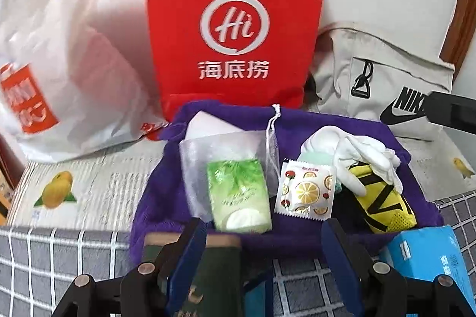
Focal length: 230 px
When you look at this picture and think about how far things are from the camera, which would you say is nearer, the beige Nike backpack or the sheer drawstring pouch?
The sheer drawstring pouch
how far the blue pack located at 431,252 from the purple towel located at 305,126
Roughly 9.8 in
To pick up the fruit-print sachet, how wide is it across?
Roughly 2.5 in
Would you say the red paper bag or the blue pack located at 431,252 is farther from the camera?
The red paper bag
